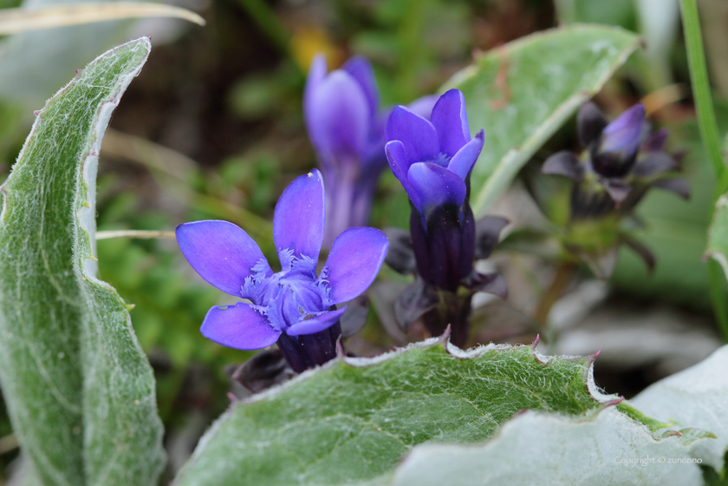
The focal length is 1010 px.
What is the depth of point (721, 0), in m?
0.182
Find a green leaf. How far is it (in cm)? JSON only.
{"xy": [533, 95], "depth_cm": 13.6}
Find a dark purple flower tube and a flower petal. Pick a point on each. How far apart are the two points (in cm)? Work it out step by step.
Dark purple flower tube: at (440, 216), depth ≈ 10.5 cm
Flower petal: at (220, 253), depth ≈ 9.8 cm
Difference in the image plane ≈ 2.2 cm
Depth difference = 10.5 − 9.8 = 0.7 cm
Distance = √(difference in the image plane² + depth difference²) = √(2.2² + 0.7²) = 2.3 cm
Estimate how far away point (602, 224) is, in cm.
12.9
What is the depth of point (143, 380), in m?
0.105
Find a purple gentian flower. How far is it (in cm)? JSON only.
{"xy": [289, 287], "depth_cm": 9.7}
